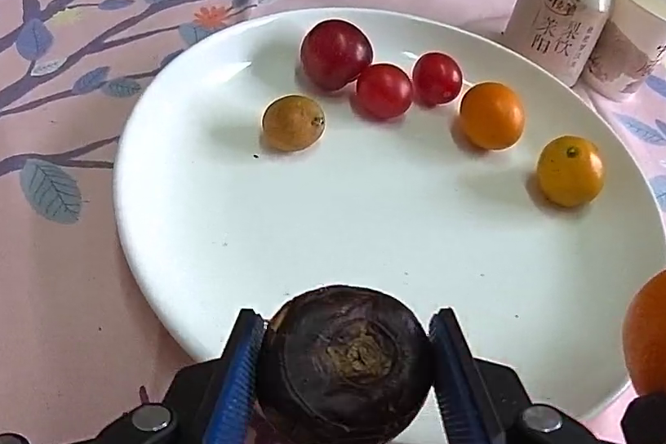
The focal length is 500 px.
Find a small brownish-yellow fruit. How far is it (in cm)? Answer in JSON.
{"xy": [293, 123], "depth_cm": 22.8}
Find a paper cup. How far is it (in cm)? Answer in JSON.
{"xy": [636, 46], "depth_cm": 30.5}
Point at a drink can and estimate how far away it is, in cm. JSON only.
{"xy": [567, 17], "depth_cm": 29.3}
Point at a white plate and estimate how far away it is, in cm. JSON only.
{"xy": [392, 251], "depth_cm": 21.6}
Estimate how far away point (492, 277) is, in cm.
21.5
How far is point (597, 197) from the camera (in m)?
0.248
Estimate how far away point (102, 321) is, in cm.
17.4
